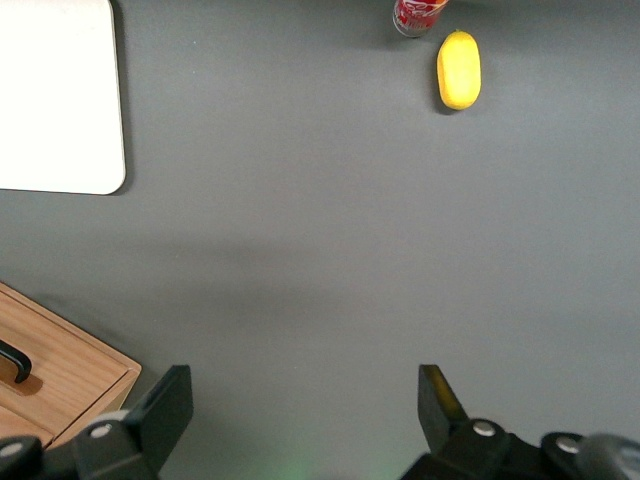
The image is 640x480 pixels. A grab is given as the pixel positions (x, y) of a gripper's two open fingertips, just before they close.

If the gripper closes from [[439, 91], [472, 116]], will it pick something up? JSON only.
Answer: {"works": false, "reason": "finger_hits_object"}

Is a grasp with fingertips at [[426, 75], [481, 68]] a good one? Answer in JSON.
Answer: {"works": true}

